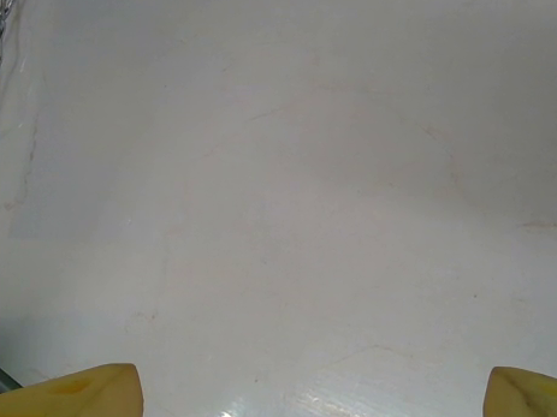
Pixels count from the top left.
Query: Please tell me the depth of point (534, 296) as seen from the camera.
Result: 18.9 centimetres
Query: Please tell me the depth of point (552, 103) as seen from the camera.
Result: 19.5 centimetres
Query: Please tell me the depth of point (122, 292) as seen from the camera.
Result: 34.8 centimetres
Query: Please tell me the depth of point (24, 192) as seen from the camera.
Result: 45.1 centimetres
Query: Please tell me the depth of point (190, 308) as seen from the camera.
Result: 30.6 centimetres
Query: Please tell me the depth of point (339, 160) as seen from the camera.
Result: 25.4 centimetres
